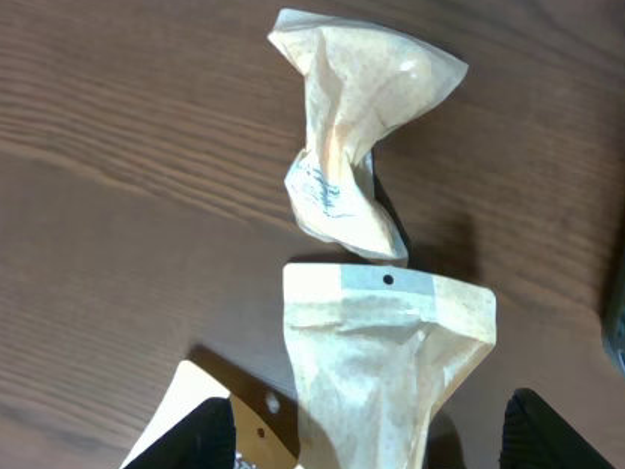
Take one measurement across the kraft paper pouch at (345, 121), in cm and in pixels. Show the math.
Actual span ≈ 15.7 cm
Opposite edges: (310, 233), (376, 25)
Span in the image = sqrt((376 - 310)^2 + (233 - 25)^2) = 218 px
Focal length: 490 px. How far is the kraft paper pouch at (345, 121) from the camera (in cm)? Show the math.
Distance = focal length * actual span / span in the image = 490 * 15.7 / 218 = 35.3 cm
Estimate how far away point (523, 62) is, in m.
0.389
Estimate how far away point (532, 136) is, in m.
0.384
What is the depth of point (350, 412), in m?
0.339
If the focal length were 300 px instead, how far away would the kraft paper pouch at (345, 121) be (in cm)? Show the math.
Distance = focal length * actual span / span in the image = 300 * 15.7 / 218 = 21.6 cm
